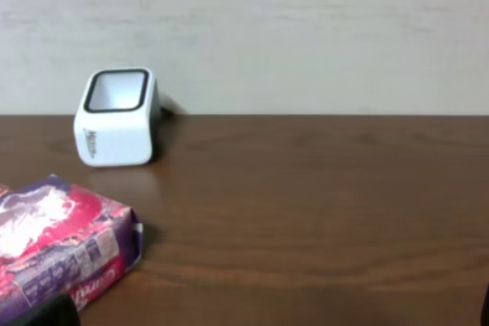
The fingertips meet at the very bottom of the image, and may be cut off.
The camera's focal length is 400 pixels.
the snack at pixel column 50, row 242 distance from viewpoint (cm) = 28.3
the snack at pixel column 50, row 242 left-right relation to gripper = left
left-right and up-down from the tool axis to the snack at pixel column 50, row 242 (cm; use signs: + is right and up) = [-15.8, -8.9]
